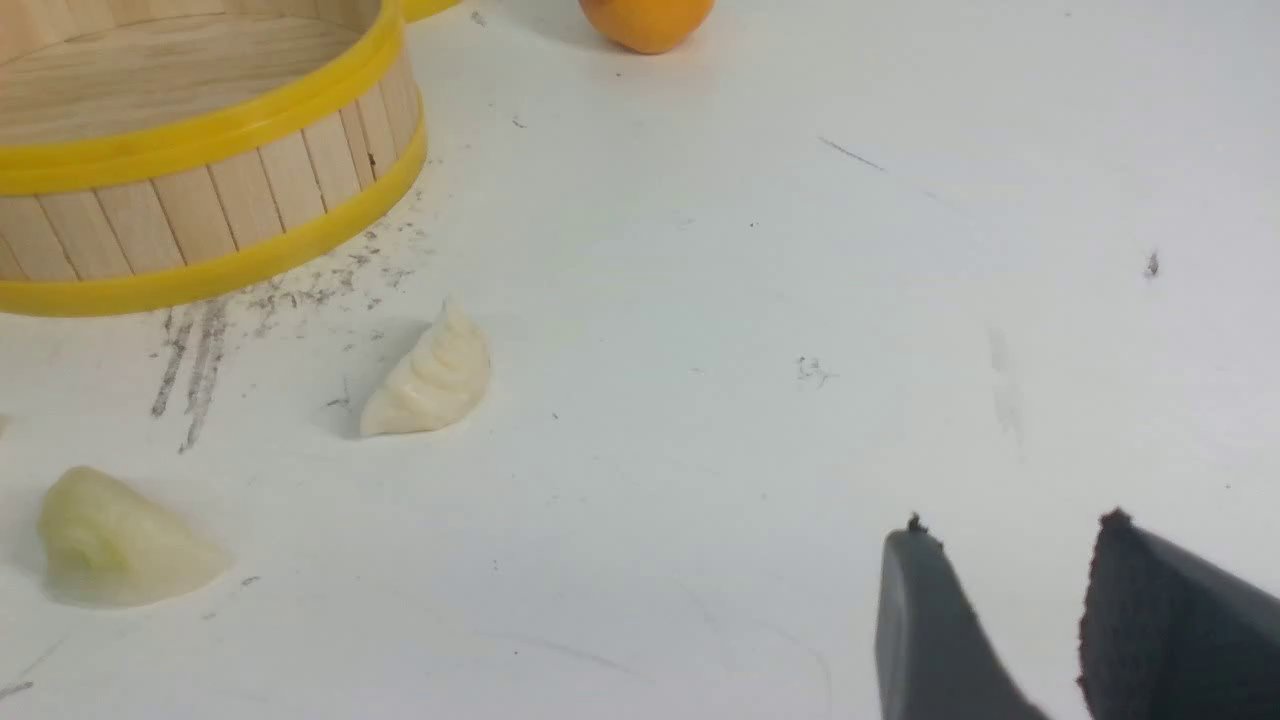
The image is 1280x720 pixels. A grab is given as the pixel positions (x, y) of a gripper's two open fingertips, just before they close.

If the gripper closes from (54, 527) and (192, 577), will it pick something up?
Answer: No

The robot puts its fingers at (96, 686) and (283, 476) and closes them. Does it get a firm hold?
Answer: No

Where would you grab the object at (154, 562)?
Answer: [[46, 622], [189, 489]]

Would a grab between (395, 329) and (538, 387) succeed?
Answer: Yes

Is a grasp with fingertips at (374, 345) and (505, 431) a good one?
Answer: Yes

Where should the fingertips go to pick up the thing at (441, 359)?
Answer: [[365, 359], [521, 407]]

